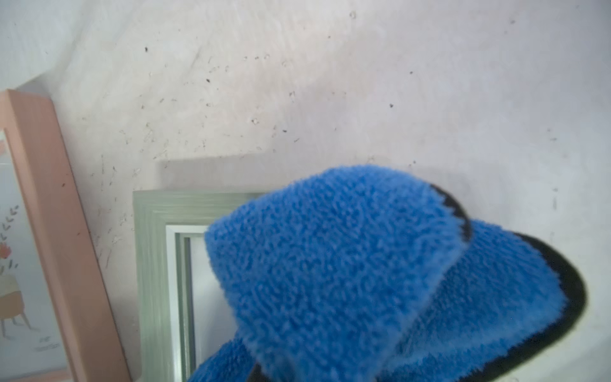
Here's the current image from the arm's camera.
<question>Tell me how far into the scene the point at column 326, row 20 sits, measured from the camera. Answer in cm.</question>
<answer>11.2 cm.</answer>
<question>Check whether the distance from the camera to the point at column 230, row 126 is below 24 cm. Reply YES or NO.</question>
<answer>YES.</answer>
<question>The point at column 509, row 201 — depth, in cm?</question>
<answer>10.2 cm.</answer>
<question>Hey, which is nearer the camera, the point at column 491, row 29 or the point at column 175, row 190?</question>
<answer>The point at column 491, row 29.</answer>
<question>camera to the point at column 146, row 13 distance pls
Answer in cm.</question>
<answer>13.1 cm.</answer>
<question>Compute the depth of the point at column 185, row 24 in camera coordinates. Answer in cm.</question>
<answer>12.6 cm.</answer>
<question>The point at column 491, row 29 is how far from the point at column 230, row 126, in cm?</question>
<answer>13.7 cm.</answer>
